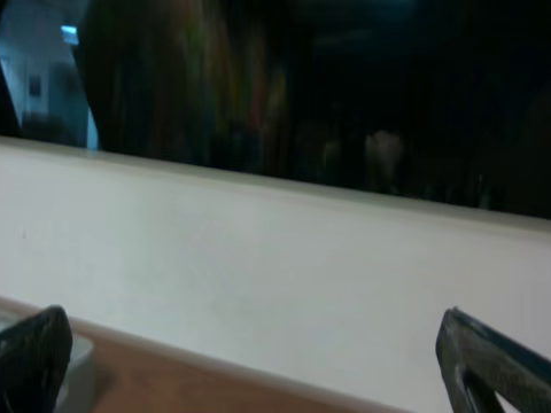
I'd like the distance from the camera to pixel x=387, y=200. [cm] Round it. around 66 centimetres
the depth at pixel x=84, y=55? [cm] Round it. around 75 centimetres
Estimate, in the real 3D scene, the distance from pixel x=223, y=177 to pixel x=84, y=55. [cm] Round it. around 40 centimetres
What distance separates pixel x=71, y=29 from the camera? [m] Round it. around 0.75 metres
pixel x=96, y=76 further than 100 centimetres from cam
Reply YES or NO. NO
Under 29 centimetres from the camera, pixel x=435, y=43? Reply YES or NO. NO
